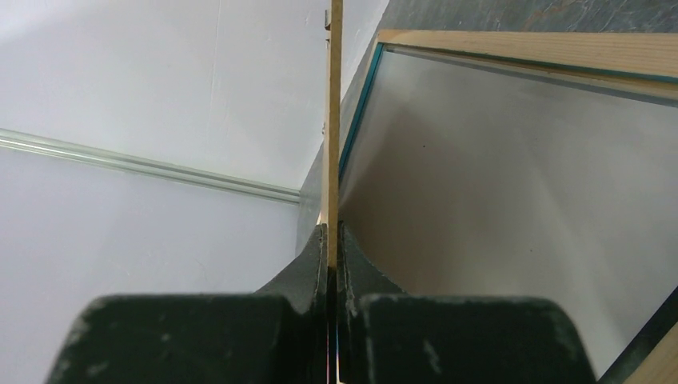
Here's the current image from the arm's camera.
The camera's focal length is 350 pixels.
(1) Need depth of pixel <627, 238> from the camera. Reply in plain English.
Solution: Estimated at 138 millimetres.
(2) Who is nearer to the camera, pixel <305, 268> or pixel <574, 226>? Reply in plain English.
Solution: Going with pixel <305, 268>.
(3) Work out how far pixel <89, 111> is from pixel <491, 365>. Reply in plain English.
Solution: The distance is about 875 millimetres.
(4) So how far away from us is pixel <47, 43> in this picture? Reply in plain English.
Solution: 589 millimetres, roughly.
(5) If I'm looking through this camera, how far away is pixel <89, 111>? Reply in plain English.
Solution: I'd say 706 millimetres.
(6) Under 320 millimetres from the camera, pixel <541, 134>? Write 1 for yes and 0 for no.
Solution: 1
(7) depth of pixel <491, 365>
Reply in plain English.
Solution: Roughly 30 millimetres.
